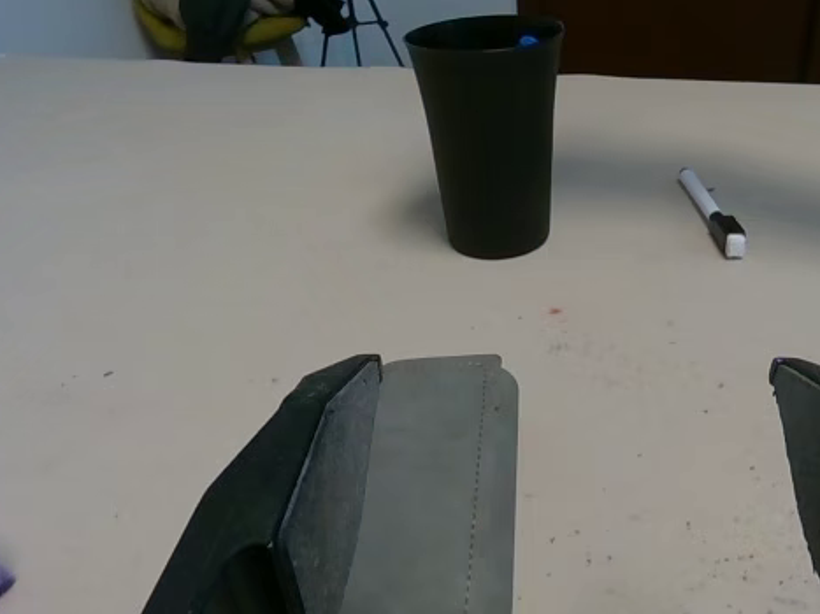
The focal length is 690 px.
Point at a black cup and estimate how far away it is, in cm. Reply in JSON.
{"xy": [485, 69], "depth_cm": 31.3}
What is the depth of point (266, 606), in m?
0.078
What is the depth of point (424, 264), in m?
0.384
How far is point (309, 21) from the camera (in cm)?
162.6
